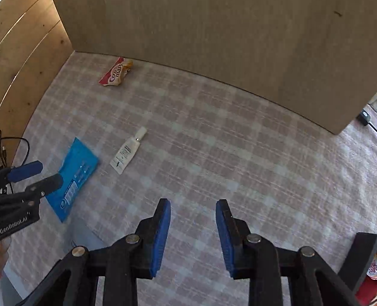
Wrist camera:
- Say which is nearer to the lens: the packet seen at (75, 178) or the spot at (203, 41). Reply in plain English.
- Between the packet seen at (75, 178) and the spot at (203, 41), the lens is nearest to the spot at (203, 41).
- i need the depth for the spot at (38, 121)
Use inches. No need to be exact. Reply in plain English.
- Measured from the camera, the spot at (38, 121) is 11 inches away.
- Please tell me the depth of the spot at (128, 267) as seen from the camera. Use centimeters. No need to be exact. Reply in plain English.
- In camera coordinates, the spot at (128, 267) has a depth of 6 centimeters.
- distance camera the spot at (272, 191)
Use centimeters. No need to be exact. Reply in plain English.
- Measured from the camera, the spot at (272, 191) is 20 centimeters away.
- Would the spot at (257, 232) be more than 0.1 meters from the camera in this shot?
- yep
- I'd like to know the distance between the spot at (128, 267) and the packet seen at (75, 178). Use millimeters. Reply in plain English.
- Measured point to point, the spot at (128, 267) and the packet seen at (75, 178) are 228 millimeters apart.
